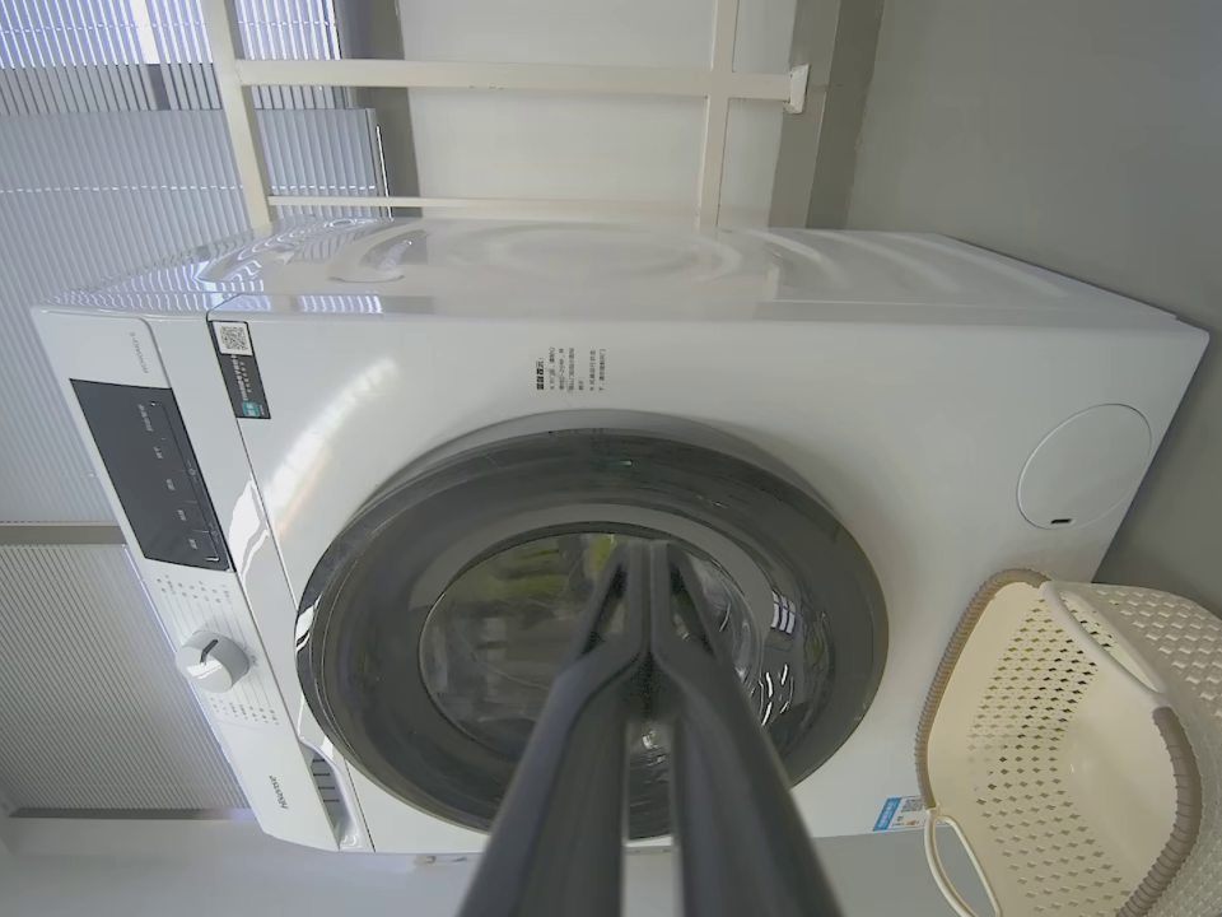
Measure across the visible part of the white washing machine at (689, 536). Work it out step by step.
Physical size ≈ 74.6 cm
Endpoints: (127, 536), (1113, 536)
Size in pixels = 1113 - 127 = 986 px
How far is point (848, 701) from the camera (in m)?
0.506
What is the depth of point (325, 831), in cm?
62.3
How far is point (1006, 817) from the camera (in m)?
0.529
